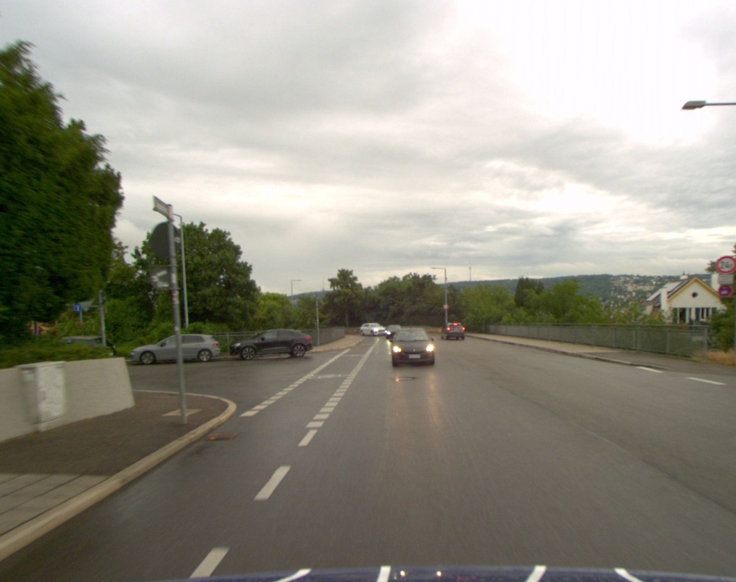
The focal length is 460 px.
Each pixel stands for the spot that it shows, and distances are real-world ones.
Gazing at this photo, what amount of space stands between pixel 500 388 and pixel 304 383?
246 inches

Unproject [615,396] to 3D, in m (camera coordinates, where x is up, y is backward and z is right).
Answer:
(-2.34, -9.72, 5.49)

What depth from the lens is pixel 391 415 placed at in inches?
347

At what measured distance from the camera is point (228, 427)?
8.39 meters

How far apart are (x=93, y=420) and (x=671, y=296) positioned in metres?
56.6

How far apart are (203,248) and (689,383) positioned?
2653 centimetres

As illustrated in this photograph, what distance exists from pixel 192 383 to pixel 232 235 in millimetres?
18316

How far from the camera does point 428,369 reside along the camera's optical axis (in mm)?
16449

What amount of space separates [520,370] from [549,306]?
3890cm

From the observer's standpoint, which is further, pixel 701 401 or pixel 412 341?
pixel 412 341

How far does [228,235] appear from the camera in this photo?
32.4 m

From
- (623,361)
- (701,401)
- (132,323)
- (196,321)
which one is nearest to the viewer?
(701,401)

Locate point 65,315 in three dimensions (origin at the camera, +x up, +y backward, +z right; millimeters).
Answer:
(-498, -8770, -5620)

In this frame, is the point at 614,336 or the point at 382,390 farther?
the point at 614,336

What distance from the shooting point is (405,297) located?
7574 cm

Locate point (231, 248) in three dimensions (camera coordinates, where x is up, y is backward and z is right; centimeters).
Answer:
(272, -3131, -899)

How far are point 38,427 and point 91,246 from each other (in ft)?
12.0

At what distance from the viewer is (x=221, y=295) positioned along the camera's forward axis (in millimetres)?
30097

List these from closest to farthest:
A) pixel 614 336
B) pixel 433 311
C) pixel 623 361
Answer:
pixel 623 361 → pixel 614 336 → pixel 433 311

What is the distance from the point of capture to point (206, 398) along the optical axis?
12.4m

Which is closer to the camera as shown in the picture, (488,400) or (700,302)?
(488,400)

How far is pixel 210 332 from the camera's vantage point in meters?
27.9

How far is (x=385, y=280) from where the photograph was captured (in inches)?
3155
